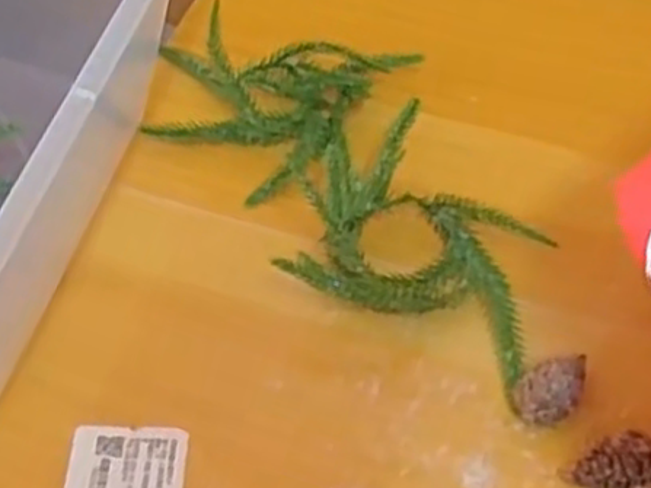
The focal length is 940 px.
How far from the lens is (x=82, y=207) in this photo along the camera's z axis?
0.457m

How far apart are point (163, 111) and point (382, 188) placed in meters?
0.140

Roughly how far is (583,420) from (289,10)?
31.6cm

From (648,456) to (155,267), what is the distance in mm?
231

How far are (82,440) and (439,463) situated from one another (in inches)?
5.85

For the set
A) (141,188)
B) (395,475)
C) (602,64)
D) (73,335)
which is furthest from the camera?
(602,64)

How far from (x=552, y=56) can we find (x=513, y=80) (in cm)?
2.8

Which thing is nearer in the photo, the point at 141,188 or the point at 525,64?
the point at 141,188

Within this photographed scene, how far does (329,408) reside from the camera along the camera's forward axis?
402mm

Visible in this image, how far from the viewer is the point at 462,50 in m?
0.586

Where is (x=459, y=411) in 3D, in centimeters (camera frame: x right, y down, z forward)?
(5.6, 7.0, 39.9)

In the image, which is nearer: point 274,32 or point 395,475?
point 395,475

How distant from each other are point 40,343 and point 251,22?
0.826ft

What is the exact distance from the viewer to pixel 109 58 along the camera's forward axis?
339mm

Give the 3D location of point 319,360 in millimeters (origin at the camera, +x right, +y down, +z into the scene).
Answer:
(-3, 51, 416)

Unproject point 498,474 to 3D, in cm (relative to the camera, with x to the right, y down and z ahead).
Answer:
(6.9, 9.2, 38.2)

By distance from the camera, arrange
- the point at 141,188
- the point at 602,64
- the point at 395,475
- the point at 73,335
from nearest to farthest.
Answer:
1. the point at 395,475
2. the point at 73,335
3. the point at 141,188
4. the point at 602,64

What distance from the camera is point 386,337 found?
0.421 metres

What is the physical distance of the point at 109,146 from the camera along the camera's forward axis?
46.8 centimetres

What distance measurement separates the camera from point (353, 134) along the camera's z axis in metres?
0.481

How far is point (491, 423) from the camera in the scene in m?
0.396

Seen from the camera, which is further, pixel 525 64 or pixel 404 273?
pixel 525 64

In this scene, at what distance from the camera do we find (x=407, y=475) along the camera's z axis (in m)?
0.381
